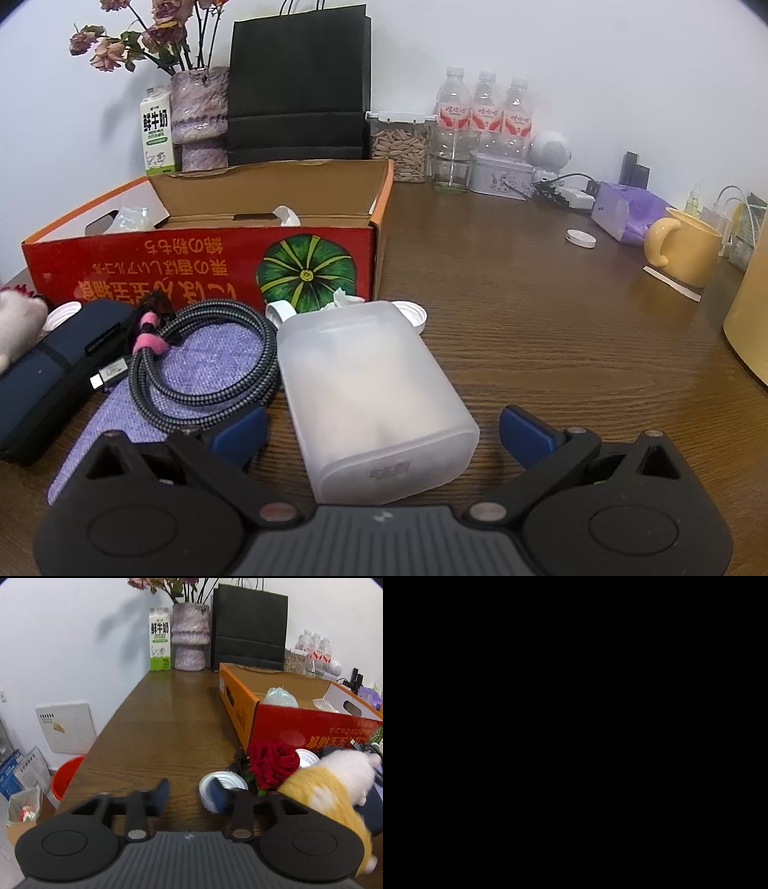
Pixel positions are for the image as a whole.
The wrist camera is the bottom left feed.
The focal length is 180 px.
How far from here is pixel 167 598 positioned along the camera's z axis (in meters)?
0.53

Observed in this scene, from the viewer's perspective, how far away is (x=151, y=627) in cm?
51.0

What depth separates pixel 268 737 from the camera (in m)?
0.20

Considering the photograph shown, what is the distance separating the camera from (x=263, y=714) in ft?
0.59

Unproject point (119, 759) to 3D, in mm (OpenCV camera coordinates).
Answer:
(-89, 27, 210)

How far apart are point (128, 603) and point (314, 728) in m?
0.75

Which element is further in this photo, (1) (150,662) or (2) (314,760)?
(1) (150,662)

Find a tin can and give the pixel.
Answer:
(224,783)

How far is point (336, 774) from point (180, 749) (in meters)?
0.18

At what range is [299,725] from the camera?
0.18 meters

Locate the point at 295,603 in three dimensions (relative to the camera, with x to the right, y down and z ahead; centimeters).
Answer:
(44.9, -57.5, 49.4)

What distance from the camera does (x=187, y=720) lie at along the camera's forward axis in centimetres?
29.5

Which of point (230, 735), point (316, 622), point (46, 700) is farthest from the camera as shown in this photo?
point (46, 700)

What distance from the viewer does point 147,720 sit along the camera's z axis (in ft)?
0.96

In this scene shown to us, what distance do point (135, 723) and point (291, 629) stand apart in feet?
2.43

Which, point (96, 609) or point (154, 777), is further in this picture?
point (96, 609)

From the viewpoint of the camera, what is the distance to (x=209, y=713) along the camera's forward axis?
31.9 centimetres

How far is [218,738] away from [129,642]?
0.62 meters
